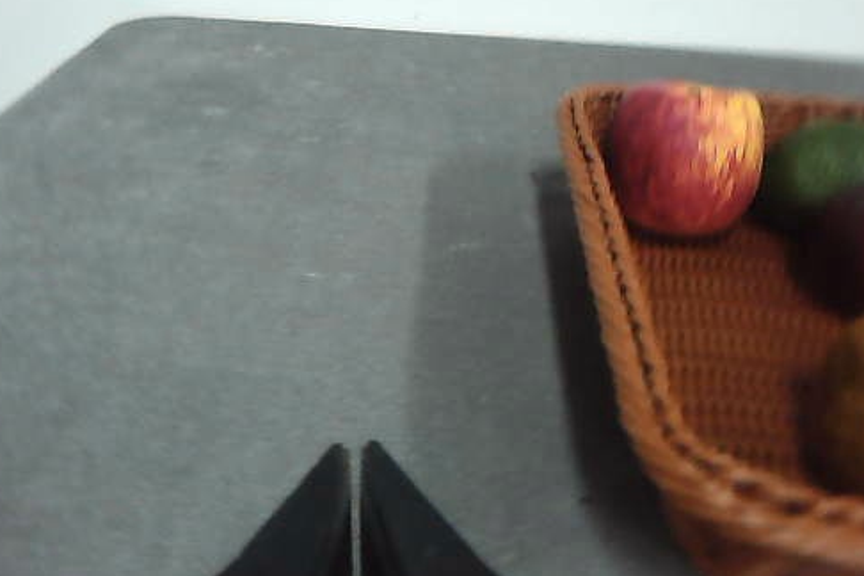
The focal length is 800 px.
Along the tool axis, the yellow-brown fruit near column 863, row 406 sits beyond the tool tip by 4.4 inches.
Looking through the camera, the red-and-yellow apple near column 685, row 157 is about 14.1 inches away.
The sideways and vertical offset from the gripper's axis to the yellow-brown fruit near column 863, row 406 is 6.0 inches right and 2.1 inches down.
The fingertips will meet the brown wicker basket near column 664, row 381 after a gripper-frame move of 3.3 inches right, 1.4 inches down and 3.8 inches forward.
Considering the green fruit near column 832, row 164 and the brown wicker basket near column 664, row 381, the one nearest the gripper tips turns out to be the brown wicker basket.
